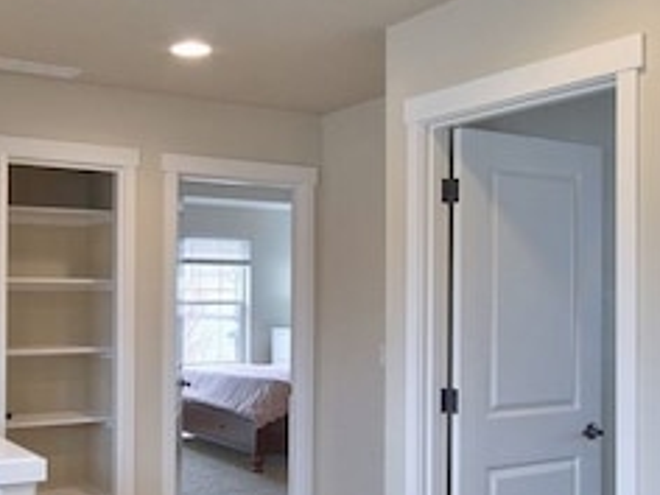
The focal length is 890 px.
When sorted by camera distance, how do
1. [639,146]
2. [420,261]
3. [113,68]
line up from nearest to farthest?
[639,146]
[420,261]
[113,68]

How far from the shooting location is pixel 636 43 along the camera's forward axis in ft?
8.28

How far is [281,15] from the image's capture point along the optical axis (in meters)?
3.27

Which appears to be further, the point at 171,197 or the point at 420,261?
the point at 171,197

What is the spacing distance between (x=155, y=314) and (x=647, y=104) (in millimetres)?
2654

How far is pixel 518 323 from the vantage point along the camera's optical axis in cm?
335

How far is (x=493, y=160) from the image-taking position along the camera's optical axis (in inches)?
130

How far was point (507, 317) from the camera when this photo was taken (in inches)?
130

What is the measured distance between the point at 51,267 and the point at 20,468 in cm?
249

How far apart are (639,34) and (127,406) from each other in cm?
285

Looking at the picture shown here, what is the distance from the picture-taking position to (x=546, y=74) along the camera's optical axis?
276cm

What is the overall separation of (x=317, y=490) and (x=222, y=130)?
2.02 meters

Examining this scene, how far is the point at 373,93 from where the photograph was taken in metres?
4.51

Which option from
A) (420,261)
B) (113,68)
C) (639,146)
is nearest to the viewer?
(639,146)

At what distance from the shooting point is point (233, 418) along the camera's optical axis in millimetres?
7560

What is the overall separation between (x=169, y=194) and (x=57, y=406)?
4.30 ft

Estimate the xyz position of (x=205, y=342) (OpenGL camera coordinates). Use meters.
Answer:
(-1.46, -1.10, -10.03)

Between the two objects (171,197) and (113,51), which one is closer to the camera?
(113,51)

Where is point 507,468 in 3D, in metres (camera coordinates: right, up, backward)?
(0.63, -0.81, -3.29)

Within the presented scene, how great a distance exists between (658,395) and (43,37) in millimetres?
2581

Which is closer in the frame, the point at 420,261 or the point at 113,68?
the point at 420,261

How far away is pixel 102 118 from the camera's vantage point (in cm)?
428

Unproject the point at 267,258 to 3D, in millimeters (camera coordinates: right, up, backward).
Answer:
(-785, -146, -10528)
